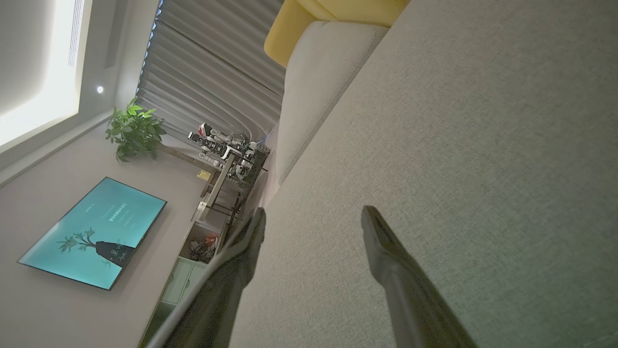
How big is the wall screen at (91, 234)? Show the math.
Physical size ≈ 108.1 cm
Opposite edges: (63, 276), (127, 185)
Size in the image = √((127 − 63)² + (276 − 185)²) = 111 px
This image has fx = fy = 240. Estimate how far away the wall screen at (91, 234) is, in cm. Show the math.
Distance = focal length × physical size ÷ size in the image = 240 × 108.1 ÷ 111 = 233.7 cm
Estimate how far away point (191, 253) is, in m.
2.563
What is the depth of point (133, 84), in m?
3.462
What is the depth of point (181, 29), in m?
3.229
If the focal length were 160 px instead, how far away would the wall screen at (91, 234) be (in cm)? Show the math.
Distance = focal length × physical size ÷ size in the image = 160 × 108.1 ÷ 111 = 155.8 cm
